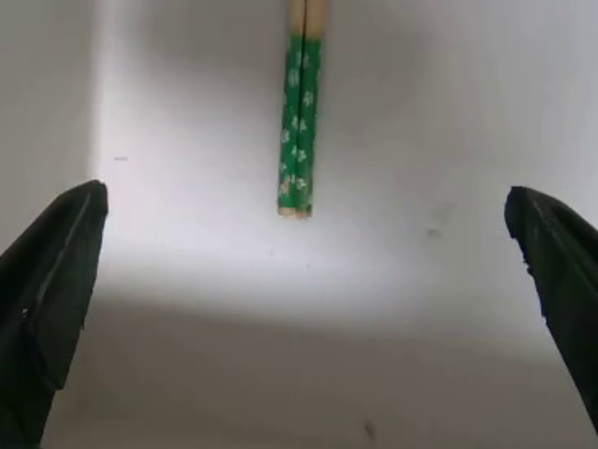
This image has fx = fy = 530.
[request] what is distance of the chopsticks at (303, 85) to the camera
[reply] 22.0 centimeters from the camera.
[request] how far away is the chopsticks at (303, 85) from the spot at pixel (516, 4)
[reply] That's roughly 9.0 centimeters.
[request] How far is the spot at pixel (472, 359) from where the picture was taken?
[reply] Roughly 23.9 centimeters from the viewpoint.
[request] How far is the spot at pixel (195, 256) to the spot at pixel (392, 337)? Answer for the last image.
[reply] 9.6 centimeters or so.
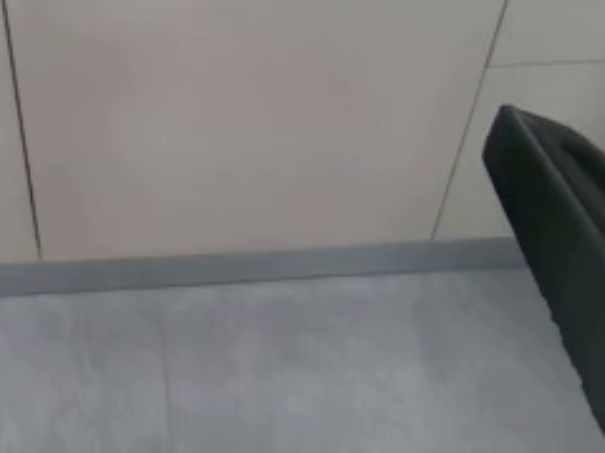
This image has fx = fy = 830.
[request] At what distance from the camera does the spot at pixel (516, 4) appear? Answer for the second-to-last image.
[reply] Roughly 21.3 centimeters from the viewpoint.
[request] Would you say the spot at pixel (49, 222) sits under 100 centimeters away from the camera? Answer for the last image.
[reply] Yes.
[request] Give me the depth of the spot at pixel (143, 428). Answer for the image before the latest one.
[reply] 24.6 centimeters or so.
